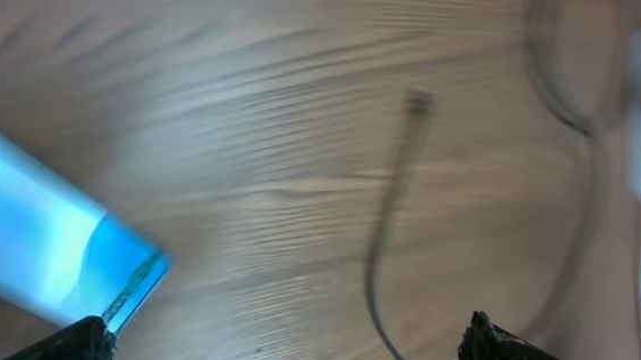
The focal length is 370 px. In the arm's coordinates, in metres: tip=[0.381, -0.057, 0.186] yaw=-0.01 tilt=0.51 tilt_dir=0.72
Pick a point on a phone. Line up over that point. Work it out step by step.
Phone: pixel (22, 236)
Going straight down, the gripper lands at: (186, 220)
Offset right in the picture: about -0.100 m
Offset up in the picture: about -0.004 m
Picture right, in the arm's axes = (cos(yaw), sin(yaw)) = (cos(-0.01), sin(-0.01)) = (1.000, -0.010)
Picture up, in the arm's axes = (-sin(yaw), cos(yaw)) = (0.010, 1.000)
Move = offset right * picture right + offset up * picture up = -0.100 * (1.000, -0.010) + (-0.004) * (0.010, 1.000) = (-0.100, -0.003) m
New position = tip + move = (0.381, -0.057) + (-0.100, -0.003) = (0.281, -0.060) m
Distance to move = sqrt((-0.100)^2 + (-0.003)^2) = 0.100 m
Lined up to begin with (within 0.02 m)? 0.100 >= 0.02, so no
